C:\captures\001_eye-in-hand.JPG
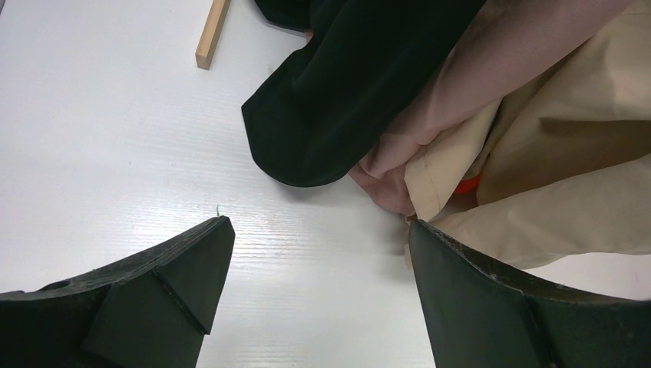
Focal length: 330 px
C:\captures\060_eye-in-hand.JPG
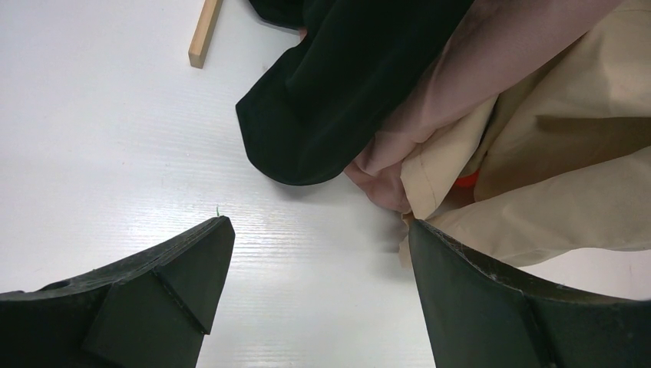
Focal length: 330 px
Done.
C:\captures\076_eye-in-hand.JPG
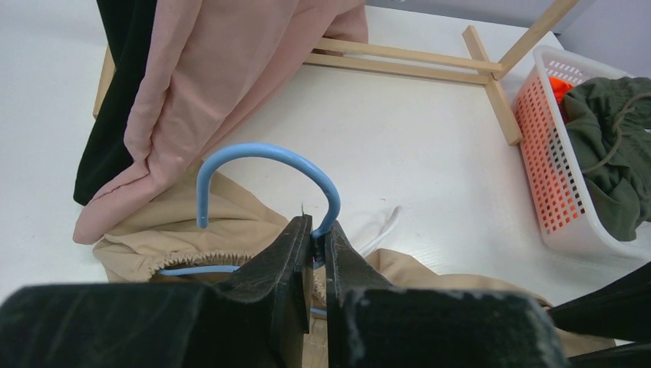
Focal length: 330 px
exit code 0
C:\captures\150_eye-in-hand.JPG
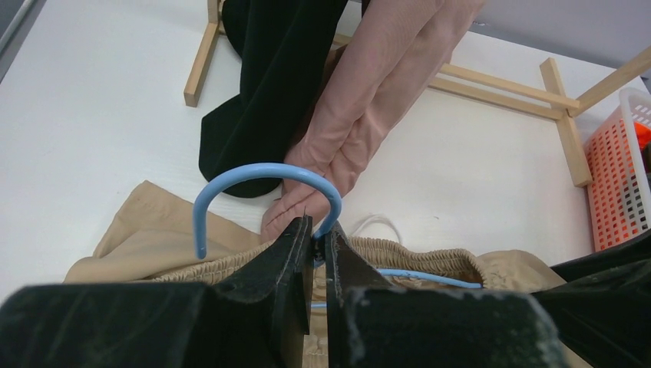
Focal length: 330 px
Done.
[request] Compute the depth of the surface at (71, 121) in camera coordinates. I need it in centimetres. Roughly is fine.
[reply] 35 centimetres
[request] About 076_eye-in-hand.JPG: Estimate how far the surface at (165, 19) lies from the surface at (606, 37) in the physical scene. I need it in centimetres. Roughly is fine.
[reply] 94 centimetres
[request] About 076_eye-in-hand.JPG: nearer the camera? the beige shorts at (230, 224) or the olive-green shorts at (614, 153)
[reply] the beige shorts
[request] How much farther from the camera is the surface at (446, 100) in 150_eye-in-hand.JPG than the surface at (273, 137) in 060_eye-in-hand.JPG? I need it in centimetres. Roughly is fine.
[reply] 19 centimetres
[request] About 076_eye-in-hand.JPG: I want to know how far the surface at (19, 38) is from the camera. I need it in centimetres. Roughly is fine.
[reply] 38 centimetres
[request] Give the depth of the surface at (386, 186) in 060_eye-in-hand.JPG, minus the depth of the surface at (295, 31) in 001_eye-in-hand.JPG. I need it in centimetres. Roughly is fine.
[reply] -7 centimetres
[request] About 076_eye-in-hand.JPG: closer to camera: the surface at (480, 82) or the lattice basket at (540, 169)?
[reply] the lattice basket at (540, 169)
